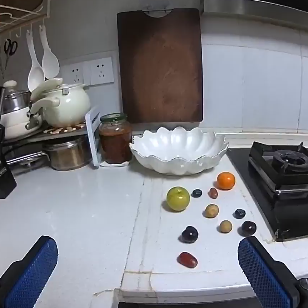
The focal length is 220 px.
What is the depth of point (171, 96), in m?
0.687
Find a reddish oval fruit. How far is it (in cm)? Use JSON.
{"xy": [188, 259], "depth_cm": 31.3}
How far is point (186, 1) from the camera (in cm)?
55.1
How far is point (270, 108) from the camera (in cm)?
69.6
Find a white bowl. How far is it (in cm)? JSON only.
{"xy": [179, 152], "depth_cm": 70.9}
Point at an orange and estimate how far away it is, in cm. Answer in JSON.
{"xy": [226, 180], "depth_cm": 48.7}
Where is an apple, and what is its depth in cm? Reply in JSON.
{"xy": [178, 198], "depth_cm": 42.3}
